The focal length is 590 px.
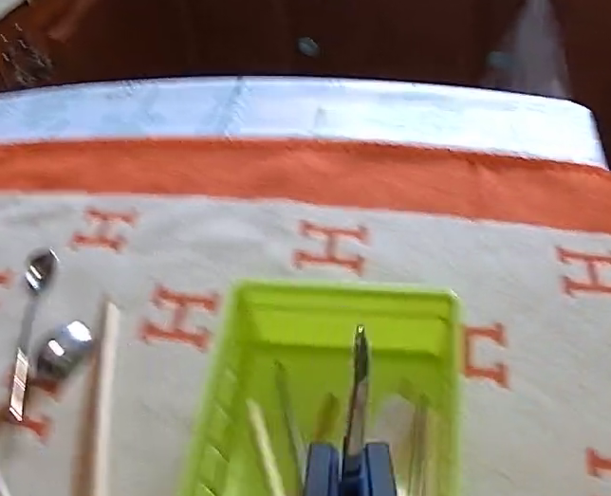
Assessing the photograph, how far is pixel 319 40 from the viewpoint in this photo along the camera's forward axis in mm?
1077

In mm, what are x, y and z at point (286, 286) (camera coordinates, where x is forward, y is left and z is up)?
(298, 10, -20)

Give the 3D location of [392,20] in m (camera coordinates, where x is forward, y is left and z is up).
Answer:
(1.014, -0.155, 0.427)

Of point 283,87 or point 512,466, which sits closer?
point 512,466

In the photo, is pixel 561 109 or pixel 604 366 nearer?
pixel 604 366

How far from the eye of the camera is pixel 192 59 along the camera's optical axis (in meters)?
1.168

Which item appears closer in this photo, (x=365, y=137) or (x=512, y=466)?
(x=512, y=466)

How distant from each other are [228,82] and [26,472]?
0.406m

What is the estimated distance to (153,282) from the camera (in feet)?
1.226

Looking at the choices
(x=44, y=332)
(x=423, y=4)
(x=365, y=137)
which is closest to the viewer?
(x=44, y=332)

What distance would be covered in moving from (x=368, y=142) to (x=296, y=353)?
0.203 metres

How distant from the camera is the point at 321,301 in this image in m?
0.301

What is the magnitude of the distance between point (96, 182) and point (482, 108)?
0.337 metres

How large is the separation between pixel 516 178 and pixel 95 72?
802 millimetres

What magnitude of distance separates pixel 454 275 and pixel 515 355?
67 millimetres

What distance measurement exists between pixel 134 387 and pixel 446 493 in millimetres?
186

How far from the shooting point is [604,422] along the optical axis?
0.882ft

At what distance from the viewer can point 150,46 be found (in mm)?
1100

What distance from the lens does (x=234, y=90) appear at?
54.4 centimetres

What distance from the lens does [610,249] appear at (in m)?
0.354

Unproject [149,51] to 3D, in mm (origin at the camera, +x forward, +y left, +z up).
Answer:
(1102, 317, 401)

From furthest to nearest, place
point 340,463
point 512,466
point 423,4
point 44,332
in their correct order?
point 423,4, point 44,332, point 512,466, point 340,463

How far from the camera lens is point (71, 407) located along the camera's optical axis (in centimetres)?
31.1
